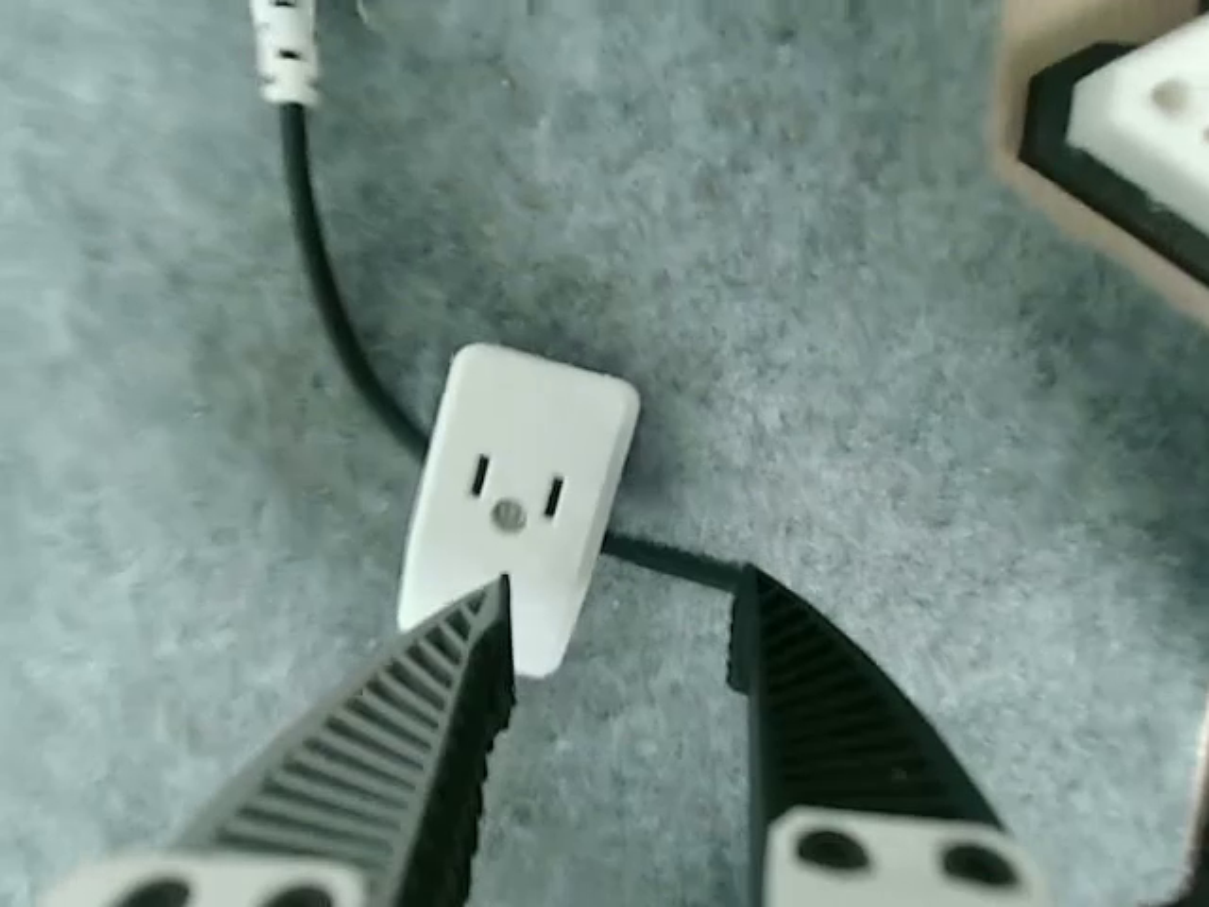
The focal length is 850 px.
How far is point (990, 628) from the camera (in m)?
0.153
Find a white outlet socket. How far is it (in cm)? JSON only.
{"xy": [512, 496], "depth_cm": 14.8}
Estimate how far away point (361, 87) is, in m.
0.150
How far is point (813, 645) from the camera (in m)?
0.107
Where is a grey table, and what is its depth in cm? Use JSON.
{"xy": [905, 378], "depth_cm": 14.7}
